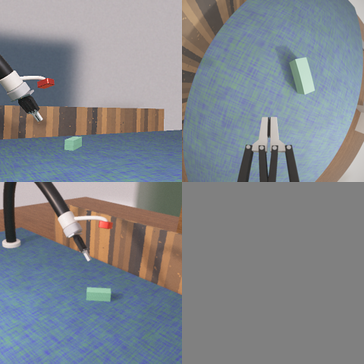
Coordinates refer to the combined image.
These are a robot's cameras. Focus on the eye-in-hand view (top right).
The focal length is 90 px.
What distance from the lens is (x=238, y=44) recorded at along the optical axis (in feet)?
0.627

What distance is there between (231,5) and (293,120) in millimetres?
799

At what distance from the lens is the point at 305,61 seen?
0.653 feet

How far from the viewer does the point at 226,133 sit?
0.634ft

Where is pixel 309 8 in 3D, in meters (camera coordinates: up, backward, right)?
(0.315, -0.238, 0.141)

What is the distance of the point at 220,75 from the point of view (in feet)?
0.609

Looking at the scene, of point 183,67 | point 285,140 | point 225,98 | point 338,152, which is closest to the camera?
point 225,98

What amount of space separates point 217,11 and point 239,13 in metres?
0.401

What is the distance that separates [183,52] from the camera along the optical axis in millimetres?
287

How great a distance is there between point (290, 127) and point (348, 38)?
0.493 metres

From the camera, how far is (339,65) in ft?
0.907

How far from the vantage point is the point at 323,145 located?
27.7cm

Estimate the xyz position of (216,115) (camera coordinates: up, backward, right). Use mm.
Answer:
(-57, -186, -132)

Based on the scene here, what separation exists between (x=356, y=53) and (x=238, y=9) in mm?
544

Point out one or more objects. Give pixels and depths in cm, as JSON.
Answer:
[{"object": "block", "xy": [302, 76], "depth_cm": 19.8}]

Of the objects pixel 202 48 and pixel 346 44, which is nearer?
pixel 346 44

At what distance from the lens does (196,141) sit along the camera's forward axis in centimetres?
17.0

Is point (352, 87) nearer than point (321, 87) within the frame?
No
